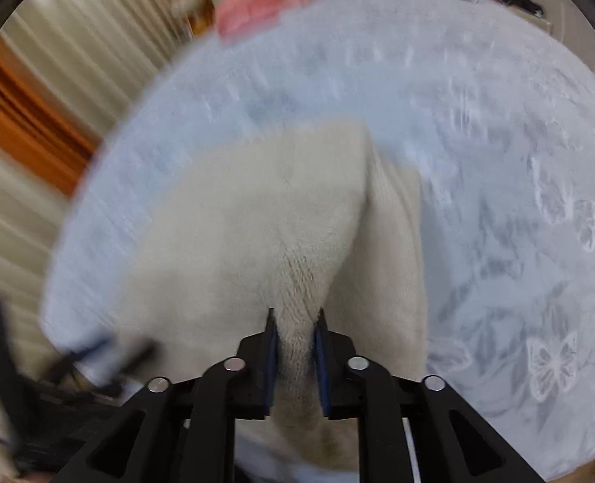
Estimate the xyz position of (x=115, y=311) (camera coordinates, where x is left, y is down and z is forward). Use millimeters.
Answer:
(255, 94, 271)

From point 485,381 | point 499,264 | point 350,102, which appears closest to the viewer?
point 485,381

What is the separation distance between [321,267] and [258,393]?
0.075 m

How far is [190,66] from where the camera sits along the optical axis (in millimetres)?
695

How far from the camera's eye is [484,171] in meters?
0.190

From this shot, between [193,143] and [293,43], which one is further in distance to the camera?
[293,43]

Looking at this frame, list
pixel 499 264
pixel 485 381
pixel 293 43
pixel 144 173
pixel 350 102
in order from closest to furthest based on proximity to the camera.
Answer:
1. pixel 485 381
2. pixel 499 264
3. pixel 350 102
4. pixel 144 173
5. pixel 293 43

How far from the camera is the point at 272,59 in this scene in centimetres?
45.0

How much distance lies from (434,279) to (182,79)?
87.2 centimetres

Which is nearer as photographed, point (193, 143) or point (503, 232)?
point (503, 232)

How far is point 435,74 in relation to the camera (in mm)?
276

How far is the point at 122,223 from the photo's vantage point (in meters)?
0.351

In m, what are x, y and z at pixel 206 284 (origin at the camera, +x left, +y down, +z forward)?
(0.060, 0.028, 0.156)

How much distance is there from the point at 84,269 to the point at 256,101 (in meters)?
0.444

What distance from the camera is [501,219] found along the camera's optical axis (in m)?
0.167

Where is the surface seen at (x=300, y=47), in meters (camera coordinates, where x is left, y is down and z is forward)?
(-0.006, -0.444, 0.445)

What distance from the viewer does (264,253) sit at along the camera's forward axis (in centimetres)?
14.7

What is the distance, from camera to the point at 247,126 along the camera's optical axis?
0.334 metres

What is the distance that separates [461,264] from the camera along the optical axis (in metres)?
0.167

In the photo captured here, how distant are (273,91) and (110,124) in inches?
55.52

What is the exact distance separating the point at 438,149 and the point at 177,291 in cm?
27.3

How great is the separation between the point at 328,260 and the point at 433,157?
6.91 inches
